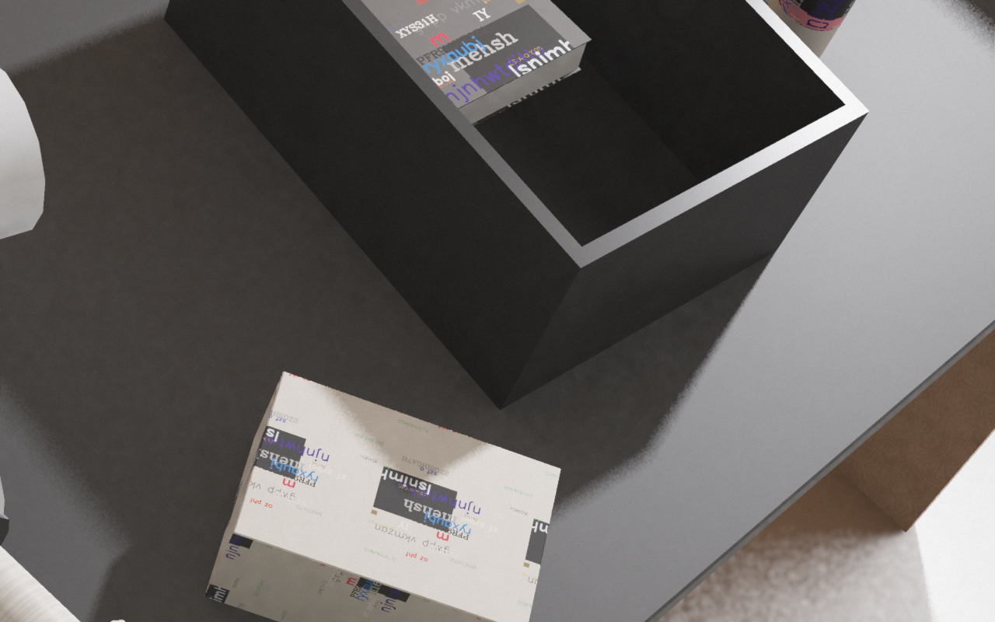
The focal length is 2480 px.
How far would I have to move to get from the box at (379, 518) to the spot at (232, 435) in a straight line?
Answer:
About 0.5 feet
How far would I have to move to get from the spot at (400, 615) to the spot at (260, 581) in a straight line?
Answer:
About 0.3 feet
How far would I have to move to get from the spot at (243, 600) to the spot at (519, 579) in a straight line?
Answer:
About 0.6 feet
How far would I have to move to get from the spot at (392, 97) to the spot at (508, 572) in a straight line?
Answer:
About 1.1 feet
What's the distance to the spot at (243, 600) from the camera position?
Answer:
About 5.2 feet
